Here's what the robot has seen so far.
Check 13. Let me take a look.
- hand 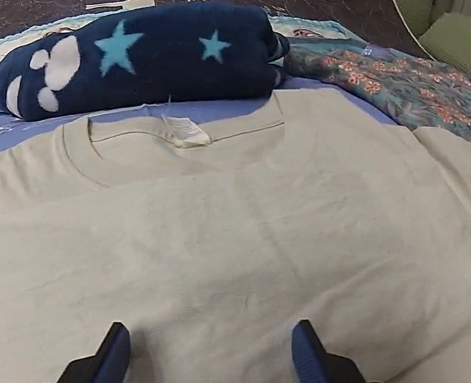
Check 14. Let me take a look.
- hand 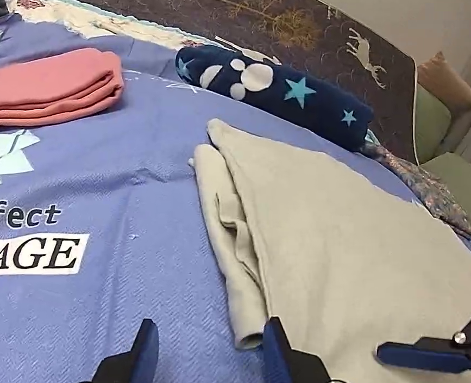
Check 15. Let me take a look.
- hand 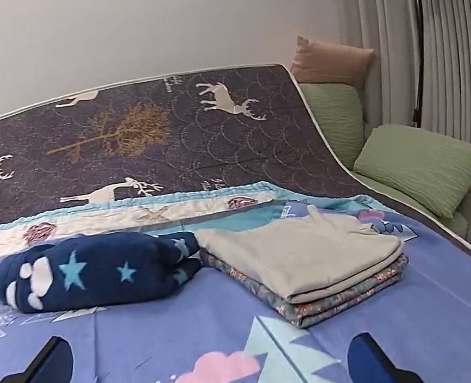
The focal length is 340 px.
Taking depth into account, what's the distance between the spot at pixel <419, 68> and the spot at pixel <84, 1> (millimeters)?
1470
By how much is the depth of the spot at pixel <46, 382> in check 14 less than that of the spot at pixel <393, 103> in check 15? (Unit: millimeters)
1342
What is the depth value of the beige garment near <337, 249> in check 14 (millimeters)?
231
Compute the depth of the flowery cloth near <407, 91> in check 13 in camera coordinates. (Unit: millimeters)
321
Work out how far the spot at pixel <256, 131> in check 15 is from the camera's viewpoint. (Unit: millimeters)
1287
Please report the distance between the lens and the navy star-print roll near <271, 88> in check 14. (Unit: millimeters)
575
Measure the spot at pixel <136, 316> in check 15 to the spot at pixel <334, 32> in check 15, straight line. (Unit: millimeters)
1770
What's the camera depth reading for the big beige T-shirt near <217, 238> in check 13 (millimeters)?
164
